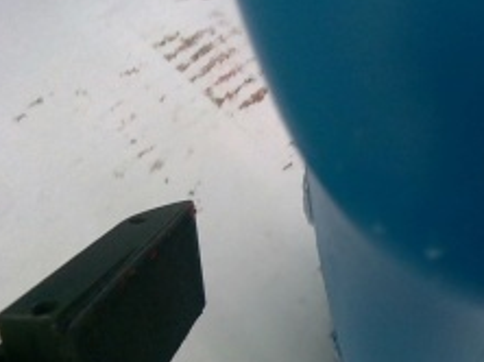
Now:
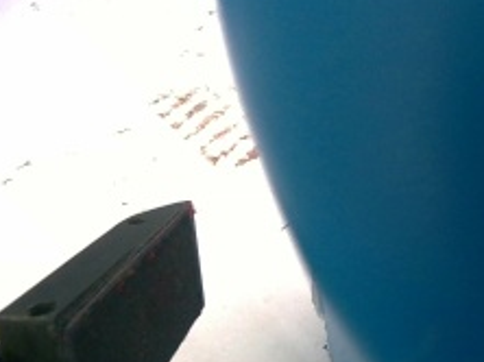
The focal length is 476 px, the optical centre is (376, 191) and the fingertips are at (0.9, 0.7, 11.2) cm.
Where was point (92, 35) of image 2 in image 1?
out of view
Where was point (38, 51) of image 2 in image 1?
out of view
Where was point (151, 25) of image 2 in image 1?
out of view
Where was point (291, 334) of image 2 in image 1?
[290, 265]
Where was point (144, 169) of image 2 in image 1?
[152, 108]
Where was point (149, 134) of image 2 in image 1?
[156, 75]
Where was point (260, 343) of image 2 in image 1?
[261, 274]
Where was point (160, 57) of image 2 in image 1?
out of view
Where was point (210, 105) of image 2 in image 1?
[215, 49]
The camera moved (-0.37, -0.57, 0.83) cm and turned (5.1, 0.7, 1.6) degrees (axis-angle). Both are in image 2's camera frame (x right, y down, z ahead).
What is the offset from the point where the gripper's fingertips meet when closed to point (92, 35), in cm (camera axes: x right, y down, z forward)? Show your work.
In image 1: out of view, so can't triangulate
Depth by eye ≈ 27.8 cm
Right of the camera ≈ -16.8 cm
Down from the camera ≈ -9.2 cm
Offset = (right, down, depth) - fingertips = (-16.8, -9.2, 27.8) - (0.9, 0.7, 11.2) = (-17.7, -9.9, 16.6) cm
Between the fingers? no
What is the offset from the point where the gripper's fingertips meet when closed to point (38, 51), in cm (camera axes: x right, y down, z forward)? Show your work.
In image 1: out of view, so can't triangulate
Depth by eye ≈ 26.9 cm
Right of the camera ≈ -19.4 cm
Down from the camera ≈ -8.0 cm
Offset = (right, down, depth) - fingertips = (-19.4, -8.0, 26.9) - (0.9, 0.7, 11.2) = (-20.3, -8.7, 15.7) cm
Between the fingers? no
